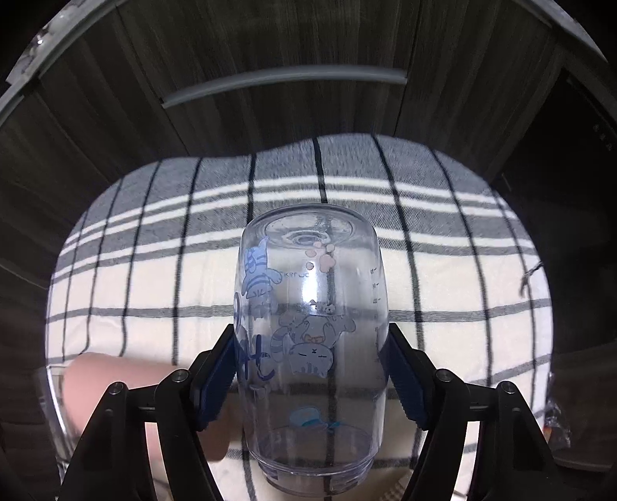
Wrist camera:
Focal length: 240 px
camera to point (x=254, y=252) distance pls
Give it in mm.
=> 88 millimetres
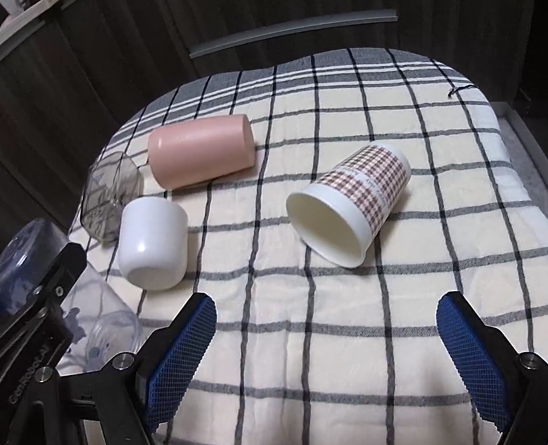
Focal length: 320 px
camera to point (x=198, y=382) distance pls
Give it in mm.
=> 224 millimetres
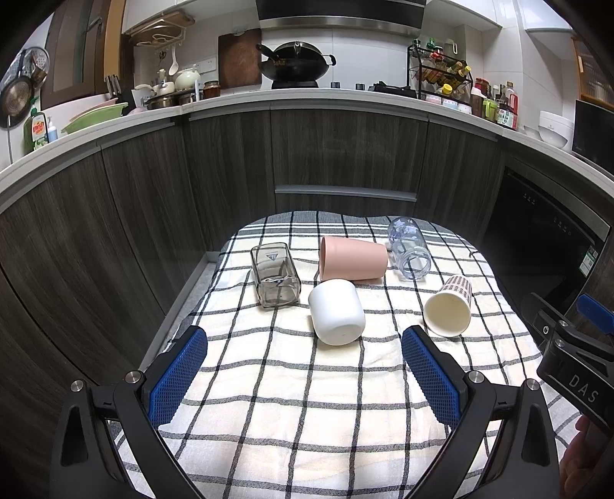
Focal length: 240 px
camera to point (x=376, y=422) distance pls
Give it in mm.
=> 203 millimetres
